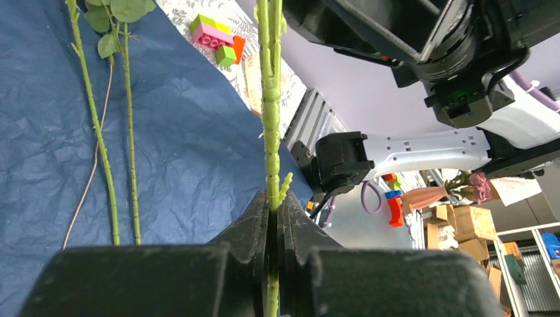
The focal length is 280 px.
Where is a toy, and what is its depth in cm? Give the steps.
Pixel: (224, 52)
Edges: (225, 45), (225, 66)
Size in the image = 66 - 45 = 21 px
Real size ≈ 3.5 cm
Depth = focal length × real size / size in the image = 280 × 3.5 / 21 = 46.7 cm
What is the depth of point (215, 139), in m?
0.420
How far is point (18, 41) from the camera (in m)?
0.289
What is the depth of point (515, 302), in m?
3.176
